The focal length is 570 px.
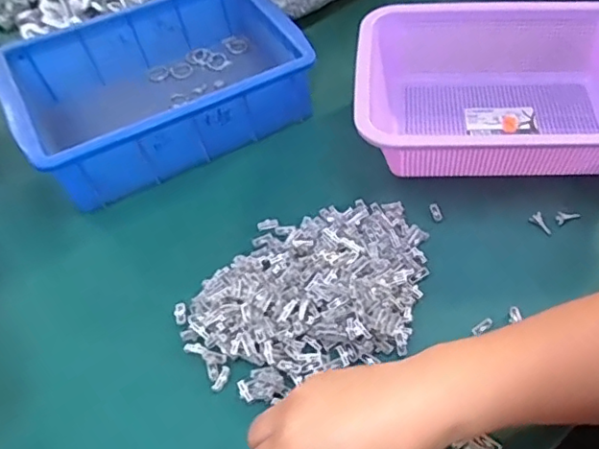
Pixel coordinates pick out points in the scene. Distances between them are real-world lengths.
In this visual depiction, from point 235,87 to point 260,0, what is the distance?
122 mm

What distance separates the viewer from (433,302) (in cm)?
42.2

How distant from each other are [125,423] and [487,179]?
0.330 metres

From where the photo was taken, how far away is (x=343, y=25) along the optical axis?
0.677 m

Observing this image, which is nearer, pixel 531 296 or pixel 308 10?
pixel 531 296

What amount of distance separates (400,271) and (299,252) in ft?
0.254

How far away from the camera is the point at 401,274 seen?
430mm

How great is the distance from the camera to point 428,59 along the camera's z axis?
0.553 metres

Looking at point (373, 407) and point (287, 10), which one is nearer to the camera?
point (373, 407)

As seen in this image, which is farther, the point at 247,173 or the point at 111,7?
the point at 111,7

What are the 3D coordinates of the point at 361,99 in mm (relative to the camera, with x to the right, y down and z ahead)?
(52, -103, 464)

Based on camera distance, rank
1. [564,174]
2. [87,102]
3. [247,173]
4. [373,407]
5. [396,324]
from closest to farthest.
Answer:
1. [373,407]
2. [396,324]
3. [564,174]
4. [247,173]
5. [87,102]

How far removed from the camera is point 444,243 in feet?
1.474

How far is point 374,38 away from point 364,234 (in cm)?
20.3

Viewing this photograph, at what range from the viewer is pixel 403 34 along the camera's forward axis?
537 millimetres

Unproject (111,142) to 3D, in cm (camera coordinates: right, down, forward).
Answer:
(-14.4, -6.6, 48.7)

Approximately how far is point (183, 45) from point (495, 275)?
410 millimetres

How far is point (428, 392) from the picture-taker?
0.290 m

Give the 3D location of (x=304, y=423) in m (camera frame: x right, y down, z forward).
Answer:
(0.004, 0.101, 0.300)

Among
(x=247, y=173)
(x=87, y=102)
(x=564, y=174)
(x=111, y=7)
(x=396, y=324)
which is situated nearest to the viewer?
(x=396, y=324)

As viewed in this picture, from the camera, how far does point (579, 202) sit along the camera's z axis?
449 millimetres

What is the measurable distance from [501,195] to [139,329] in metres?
0.303

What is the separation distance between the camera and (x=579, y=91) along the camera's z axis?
1.722ft
